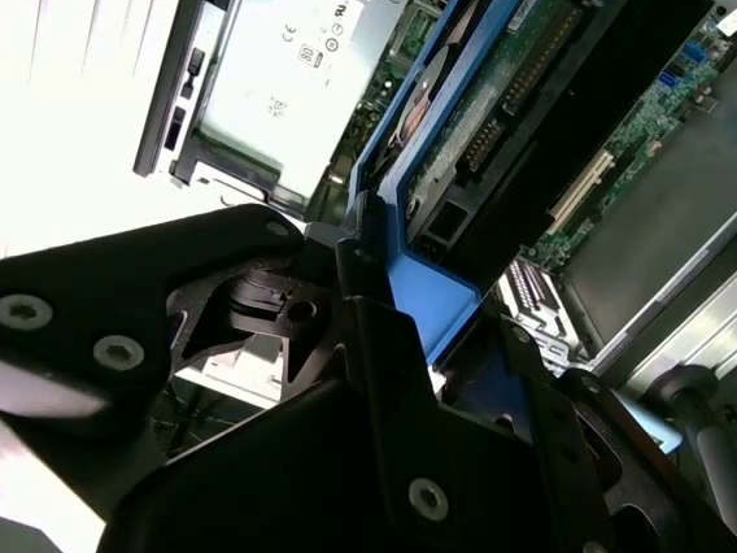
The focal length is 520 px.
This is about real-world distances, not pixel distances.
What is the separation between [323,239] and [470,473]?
67 millimetres

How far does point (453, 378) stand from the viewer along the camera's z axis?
0.429 feet

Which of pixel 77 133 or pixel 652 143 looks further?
pixel 77 133

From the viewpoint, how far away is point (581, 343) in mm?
401

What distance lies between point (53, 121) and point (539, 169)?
48.9 centimetres

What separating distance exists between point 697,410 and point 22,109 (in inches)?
29.49

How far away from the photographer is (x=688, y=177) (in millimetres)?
384

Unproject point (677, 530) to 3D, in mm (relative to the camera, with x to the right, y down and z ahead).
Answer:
(56, 46, 90)

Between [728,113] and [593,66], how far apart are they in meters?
0.358

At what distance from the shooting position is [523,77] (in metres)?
0.117

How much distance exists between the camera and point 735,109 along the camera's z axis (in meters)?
0.372

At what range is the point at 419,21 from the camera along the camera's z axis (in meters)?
0.384

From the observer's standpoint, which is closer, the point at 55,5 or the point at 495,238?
the point at 495,238

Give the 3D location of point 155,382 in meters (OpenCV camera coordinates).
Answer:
(-0.028, 0.014, 0.068)

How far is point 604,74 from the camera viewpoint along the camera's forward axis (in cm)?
10.8

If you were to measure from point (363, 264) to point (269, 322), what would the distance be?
0.024 m

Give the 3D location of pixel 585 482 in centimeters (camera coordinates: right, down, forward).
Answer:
(3.6, 3.4, 8.3)

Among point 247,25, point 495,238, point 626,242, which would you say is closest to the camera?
point 495,238

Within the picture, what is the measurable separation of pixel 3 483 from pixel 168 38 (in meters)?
0.250

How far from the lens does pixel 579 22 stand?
4.26 inches

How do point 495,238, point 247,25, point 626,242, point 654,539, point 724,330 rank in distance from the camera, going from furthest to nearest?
point 724,330 → point 626,242 → point 247,25 → point 495,238 → point 654,539

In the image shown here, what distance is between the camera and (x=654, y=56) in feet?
0.343

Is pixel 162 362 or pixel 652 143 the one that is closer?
pixel 162 362
